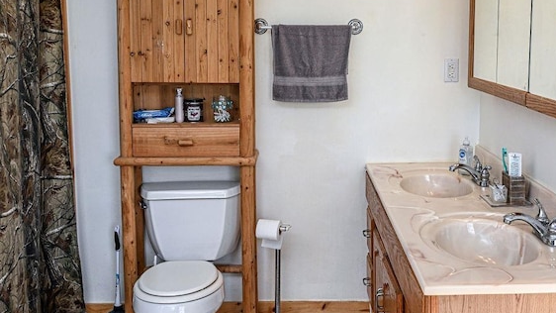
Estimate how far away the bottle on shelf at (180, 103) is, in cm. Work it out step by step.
Opposite edges: (178, 87), (179, 123)
Physical span ≈ 16.6 cm
Span in the image = √((179 - 178)² + (123 - 87)²) = 36 px
Focal length ≈ 620 px
Distance = focal length · physical span / span in the image = 620 · 16.6 / 36 = 285.9 cm
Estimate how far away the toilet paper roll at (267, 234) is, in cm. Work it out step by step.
Opposite edges: (273, 219), (273, 250)
Physical span ≈ 14.3 cm
Span in the image = 250 - 219 = 31 px
Distance = focal length · physical span / span in the image = 620 · 14.3 / 31 = 286.0 cm
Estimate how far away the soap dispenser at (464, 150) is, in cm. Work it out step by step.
Opposite edges: (467, 137), (465, 165)
Physical span ≈ 13.2 cm
Span in the image = √((467 - 465)² + (165 - 137)²) = 28 px
Distance = focal length · physical span / span in the image = 620 · 13.2 / 28 = 292.3 cm
